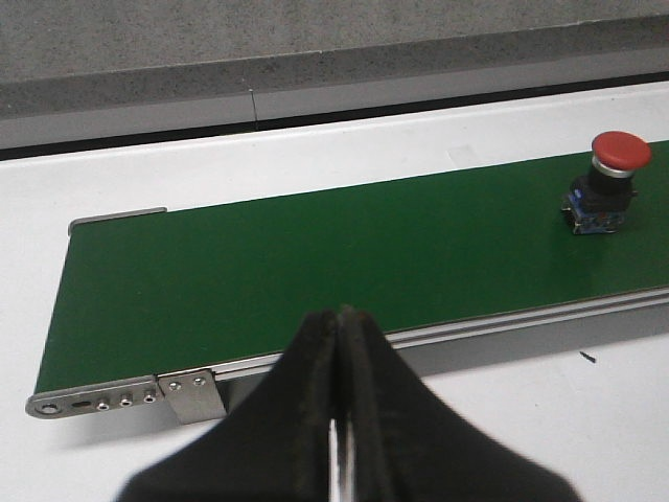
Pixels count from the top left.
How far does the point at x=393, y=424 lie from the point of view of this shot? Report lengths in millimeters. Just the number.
69
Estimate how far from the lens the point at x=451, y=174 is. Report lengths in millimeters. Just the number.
448
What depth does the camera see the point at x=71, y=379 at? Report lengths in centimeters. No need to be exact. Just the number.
32
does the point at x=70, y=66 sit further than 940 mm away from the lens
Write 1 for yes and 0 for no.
0
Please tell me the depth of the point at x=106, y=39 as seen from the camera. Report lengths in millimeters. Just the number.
563
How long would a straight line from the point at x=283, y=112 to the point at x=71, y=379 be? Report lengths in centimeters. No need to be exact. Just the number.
38
